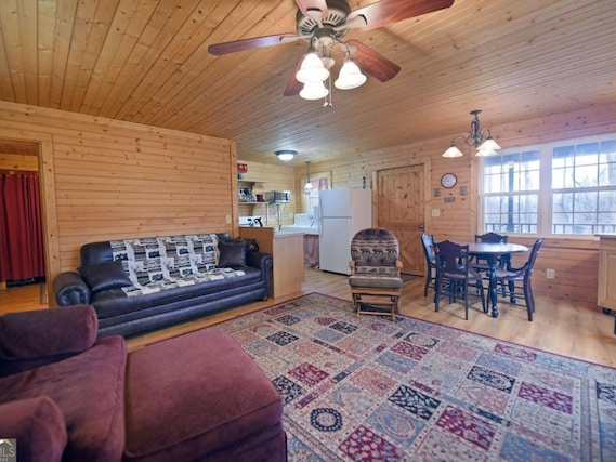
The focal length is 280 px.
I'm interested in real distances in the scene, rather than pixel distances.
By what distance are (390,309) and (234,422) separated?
269cm

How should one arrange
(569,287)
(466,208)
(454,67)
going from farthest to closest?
(466,208) > (569,287) > (454,67)

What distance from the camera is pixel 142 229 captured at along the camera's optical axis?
3696 millimetres

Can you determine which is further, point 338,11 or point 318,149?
point 318,149

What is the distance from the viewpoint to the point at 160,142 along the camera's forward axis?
12.6ft

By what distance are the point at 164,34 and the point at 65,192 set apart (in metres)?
2.38

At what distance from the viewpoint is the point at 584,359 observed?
236 cm

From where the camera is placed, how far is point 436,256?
3.46 metres

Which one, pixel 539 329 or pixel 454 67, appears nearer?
pixel 454 67

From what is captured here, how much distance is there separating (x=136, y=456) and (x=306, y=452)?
88cm

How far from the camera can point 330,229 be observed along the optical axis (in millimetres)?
5575

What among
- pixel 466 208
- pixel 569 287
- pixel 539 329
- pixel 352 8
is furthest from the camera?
pixel 466 208

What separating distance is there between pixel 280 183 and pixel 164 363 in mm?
5959

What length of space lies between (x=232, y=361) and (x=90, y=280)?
223 cm

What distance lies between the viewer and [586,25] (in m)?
2.01

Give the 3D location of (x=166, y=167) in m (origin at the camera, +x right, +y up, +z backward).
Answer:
(-2.01, 0.90, -3.88)

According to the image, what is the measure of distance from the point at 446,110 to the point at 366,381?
3274mm

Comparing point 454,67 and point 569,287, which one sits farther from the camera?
point 569,287

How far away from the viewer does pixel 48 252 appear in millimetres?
3014

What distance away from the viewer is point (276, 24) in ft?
6.03

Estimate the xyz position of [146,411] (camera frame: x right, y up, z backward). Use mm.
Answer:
(-616, -687, -1042)

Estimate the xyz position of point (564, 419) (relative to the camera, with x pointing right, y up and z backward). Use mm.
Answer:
(1472, -1087, -1713)

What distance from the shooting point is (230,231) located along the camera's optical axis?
4615 mm
